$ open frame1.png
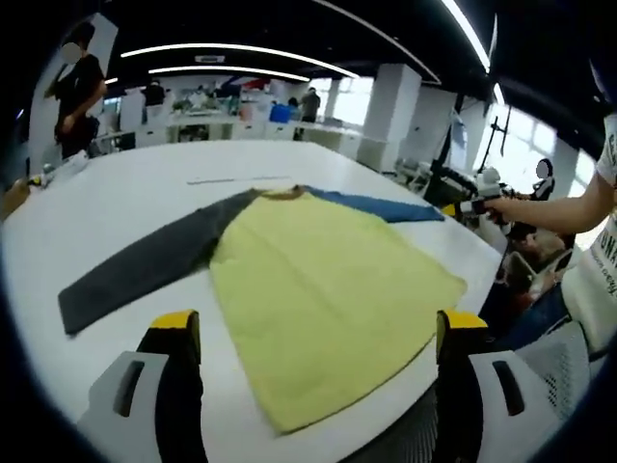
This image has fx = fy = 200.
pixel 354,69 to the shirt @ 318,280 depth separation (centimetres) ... 378.0
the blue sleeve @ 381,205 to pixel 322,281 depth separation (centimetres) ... 26.2
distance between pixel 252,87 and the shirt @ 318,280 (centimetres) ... 630.0
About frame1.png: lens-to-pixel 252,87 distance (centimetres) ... 464.4
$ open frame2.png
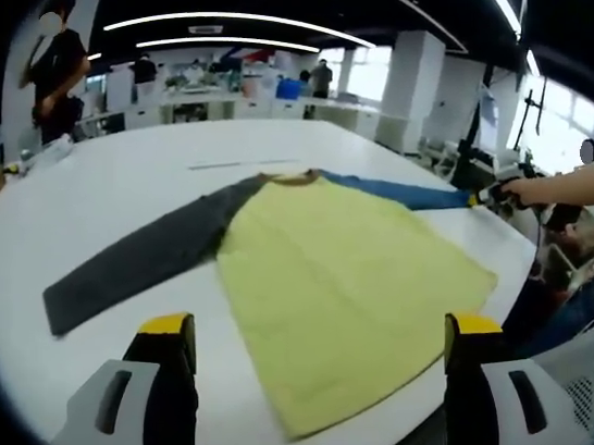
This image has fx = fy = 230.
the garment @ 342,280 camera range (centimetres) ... 26.3
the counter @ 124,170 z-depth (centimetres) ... 47.7
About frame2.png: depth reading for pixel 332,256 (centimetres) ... 29.7
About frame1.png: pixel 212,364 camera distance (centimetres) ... 14.0
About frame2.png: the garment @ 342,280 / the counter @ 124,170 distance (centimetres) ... 59.6
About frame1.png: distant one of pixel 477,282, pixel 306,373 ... pixel 477,282
